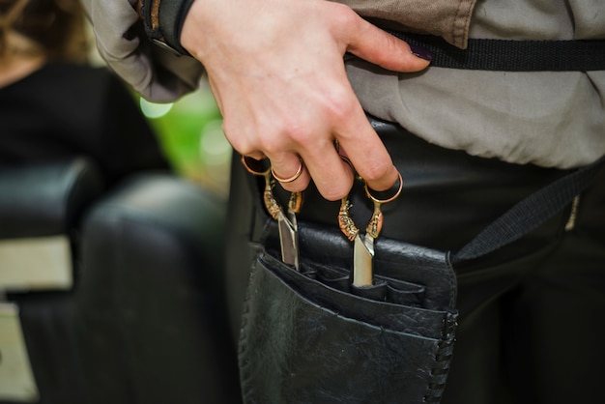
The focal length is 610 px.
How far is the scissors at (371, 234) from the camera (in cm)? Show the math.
Opposite edges: (398, 171), (362, 287)
Actual size across the line of sight ≈ 11.0 cm
Size in pixels = sqrt((398 - 362)^2 + (287 - 171)^2) = 121 px
Distance = focal length * actual size / size in pixels = 610 * 11.0 / 121 = 55.5 cm
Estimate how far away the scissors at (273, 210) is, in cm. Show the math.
Opposite edges: (245, 156), (290, 266)
Actual size across the line of sight ≈ 11.3 cm
Size in pixels = sqrt((290 - 245)^2 + (266 - 156)^2) = 119 px
Distance = focal length * actual size / size in pixels = 610 * 11.3 / 119 = 57.9 cm
